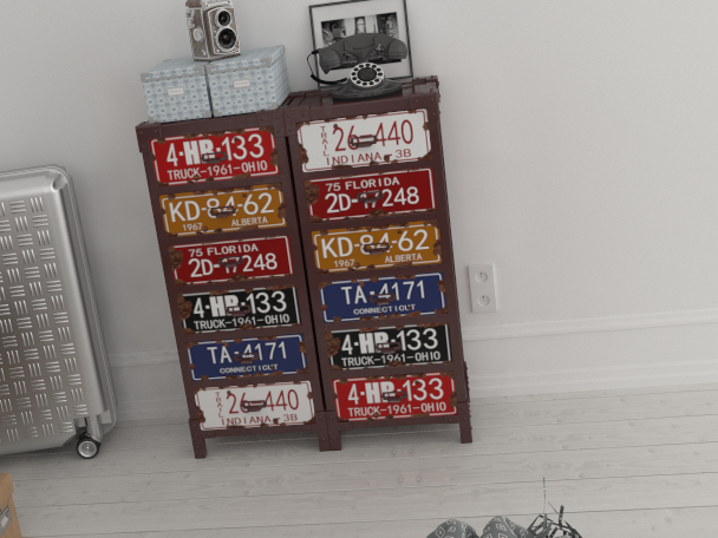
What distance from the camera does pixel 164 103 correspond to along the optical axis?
2572 millimetres

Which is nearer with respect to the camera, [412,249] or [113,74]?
[412,249]

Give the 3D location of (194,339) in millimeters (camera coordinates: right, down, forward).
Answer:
(-438, 187, 2764)

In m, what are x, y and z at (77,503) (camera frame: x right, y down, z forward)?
(-0.74, 0.61, 2.72)

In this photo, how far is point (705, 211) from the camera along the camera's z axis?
2.84 m

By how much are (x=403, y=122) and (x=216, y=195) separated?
506 millimetres

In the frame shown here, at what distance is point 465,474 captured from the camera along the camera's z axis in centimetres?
265

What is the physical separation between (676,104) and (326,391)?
1.17 m

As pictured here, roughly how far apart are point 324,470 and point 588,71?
1242 mm

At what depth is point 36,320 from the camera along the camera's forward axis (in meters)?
2.80

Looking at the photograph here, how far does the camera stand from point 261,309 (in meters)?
2.72

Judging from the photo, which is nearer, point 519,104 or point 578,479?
point 578,479

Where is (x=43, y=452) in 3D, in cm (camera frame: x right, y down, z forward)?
(-92, 54, 301)

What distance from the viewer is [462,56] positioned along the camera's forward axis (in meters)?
2.75

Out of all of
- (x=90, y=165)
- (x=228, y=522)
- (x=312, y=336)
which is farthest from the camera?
(x=90, y=165)

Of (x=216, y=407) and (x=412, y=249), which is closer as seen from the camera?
(x=412, y=249)

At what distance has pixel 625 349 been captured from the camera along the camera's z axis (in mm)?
2980

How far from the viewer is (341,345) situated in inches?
108

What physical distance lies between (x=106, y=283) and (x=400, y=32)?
1122 mm

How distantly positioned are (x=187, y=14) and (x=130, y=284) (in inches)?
33.0

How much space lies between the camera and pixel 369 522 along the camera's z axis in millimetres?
2494

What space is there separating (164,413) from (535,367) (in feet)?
3.61

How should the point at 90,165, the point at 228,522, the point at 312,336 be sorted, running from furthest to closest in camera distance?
the point at 90,165, the point at 312,336, the point at 228,522
